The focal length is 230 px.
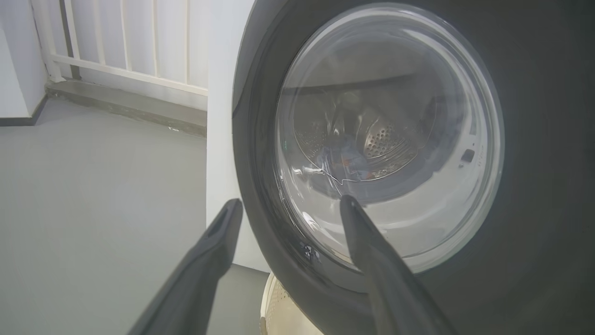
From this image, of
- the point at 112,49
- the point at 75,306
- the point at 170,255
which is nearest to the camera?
the point at 75,306

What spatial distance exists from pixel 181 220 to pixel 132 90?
1.07 m

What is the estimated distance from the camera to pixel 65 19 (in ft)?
3.62

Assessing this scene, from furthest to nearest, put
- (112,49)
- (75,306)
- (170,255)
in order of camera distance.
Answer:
(112,49) → (170,255) → (75,306)

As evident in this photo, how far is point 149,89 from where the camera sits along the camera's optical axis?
127.9 centimetres

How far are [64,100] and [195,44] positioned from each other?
77.7 centimetres

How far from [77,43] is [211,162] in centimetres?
137.0

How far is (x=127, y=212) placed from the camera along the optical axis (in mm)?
664

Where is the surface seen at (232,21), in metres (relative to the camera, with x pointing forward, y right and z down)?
(0.397, -0.116, -0.283)

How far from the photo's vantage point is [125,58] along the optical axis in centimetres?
116.9

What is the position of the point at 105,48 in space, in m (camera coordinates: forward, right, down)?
(1.157, -1.030, -0.700)

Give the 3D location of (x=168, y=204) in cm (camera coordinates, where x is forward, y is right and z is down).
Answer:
(73.4, -42.3, 8.4)

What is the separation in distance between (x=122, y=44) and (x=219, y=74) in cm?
114.5

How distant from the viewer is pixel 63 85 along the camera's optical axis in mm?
1190

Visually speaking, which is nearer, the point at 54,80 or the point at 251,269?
the point at 251,269

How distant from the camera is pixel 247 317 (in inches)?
19.88

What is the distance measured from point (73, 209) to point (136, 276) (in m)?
0.31

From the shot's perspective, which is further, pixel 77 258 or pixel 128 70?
pixel 128 70

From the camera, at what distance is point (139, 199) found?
717mm

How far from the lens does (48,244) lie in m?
0.51

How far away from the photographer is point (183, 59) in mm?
1140

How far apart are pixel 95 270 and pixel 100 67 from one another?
4.091ft
